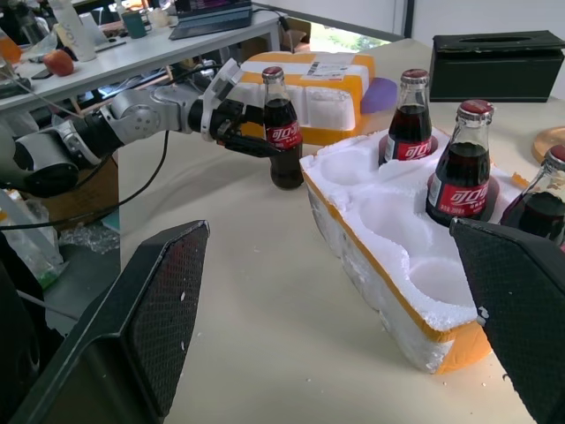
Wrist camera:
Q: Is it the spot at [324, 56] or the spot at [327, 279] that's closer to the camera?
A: the spot at [327, 279]
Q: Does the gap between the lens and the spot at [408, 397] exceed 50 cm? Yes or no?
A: no
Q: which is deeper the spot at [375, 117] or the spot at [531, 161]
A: the spot at [375, 117]
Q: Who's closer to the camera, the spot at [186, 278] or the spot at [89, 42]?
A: the spot at [186, 278]
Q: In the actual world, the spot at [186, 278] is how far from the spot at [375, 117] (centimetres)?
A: 61.1 cm
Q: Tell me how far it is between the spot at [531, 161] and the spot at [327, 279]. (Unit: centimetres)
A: 34.7 cm
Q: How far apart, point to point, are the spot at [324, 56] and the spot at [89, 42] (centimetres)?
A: 117.4 cm
